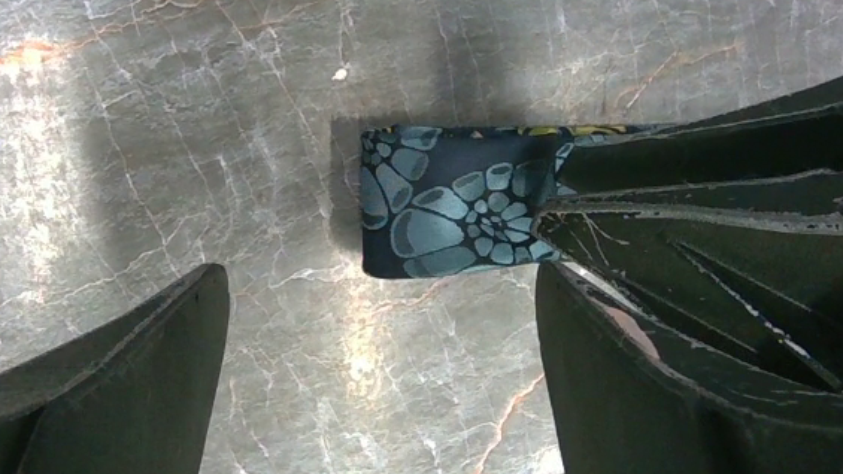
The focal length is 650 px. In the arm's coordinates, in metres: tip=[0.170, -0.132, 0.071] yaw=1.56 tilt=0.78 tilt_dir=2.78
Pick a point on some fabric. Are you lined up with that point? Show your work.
Fabric: pixel (458, 184)
Spot straight below the gripper: (317, 226)
Gap right in the picture ≈ 0.032 m
Gap up in the picture ≈ 0.016 m
Picture right, in the arm's axes = (cos(yaw), sin(yaw)) = (cos(1.56), sin(1.56)) = (0.011, 1.000)
Picture up, in the arm's axes = (-sin(yaw), cos(yaw)) = (-1.000, 0.011)
Move = gap right · picture right + gap up · picture up = 0.032 · (0.011, 1.000) + 0.016 · (-1.000, 0.011) = (-0.016, 0.032) m
New position = tip + move = (0.170, -0.132) + (-0.016, 0.032) = (0.154, -0.100) m
Distance to move = √((-0.016)² + 0.032²) = 0.036 m
Lined up (within 0.02 m)? 0.036 ≥ 0.02, so no
